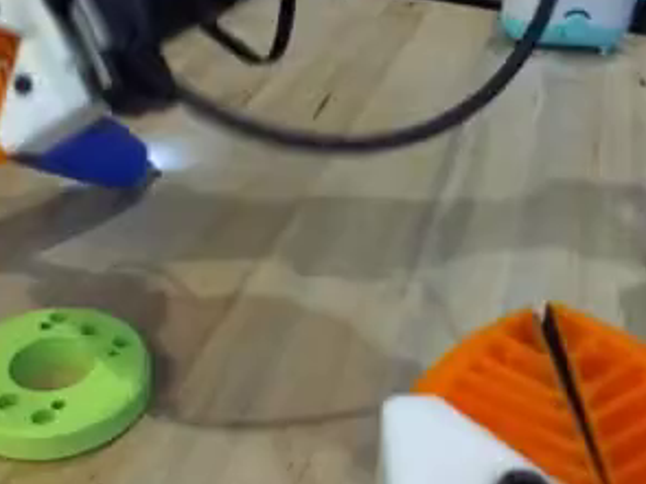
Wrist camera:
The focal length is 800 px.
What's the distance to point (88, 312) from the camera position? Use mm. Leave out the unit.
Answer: 405
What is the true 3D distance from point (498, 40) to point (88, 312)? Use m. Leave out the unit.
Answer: 0.592
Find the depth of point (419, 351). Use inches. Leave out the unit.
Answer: 16.8
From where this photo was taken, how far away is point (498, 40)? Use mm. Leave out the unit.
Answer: 849
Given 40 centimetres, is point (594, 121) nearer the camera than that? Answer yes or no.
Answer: no
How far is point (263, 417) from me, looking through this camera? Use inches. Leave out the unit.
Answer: 14.9
